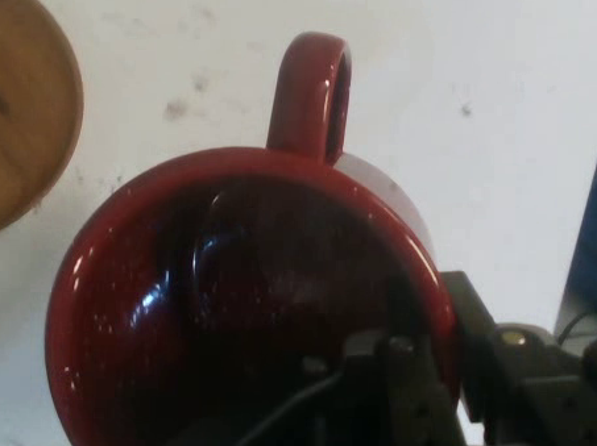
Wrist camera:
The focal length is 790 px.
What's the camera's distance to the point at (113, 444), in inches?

7.2 in

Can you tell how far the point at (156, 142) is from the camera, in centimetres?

40.1 cm

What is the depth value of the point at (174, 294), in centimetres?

22.2 cm

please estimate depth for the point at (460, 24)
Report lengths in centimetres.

46.9 cm

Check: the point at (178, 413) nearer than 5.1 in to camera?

No

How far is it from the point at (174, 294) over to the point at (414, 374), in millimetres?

108 mm

